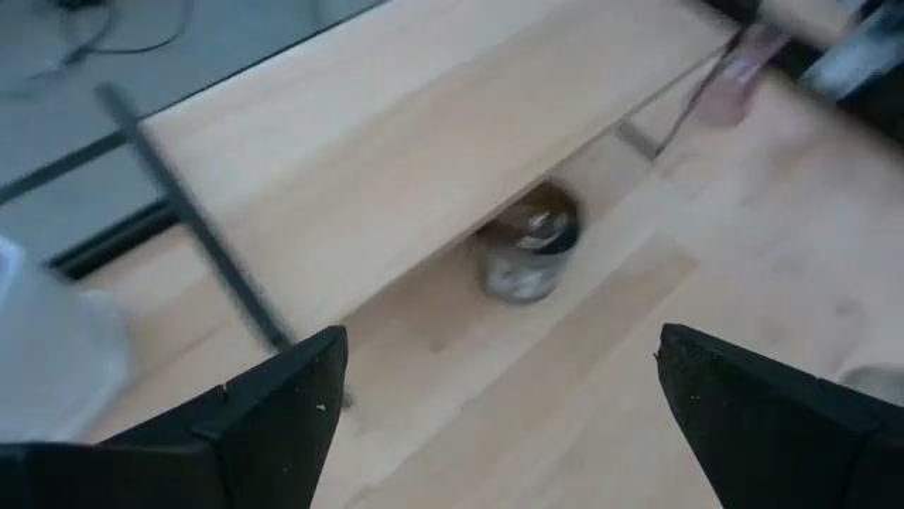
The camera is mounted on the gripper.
How far are the tips of the gripper jaws from the squat silvery metal cylinder holder seen at (528, 239)?
(A) 0.236 m
(B) 0.110 m
A
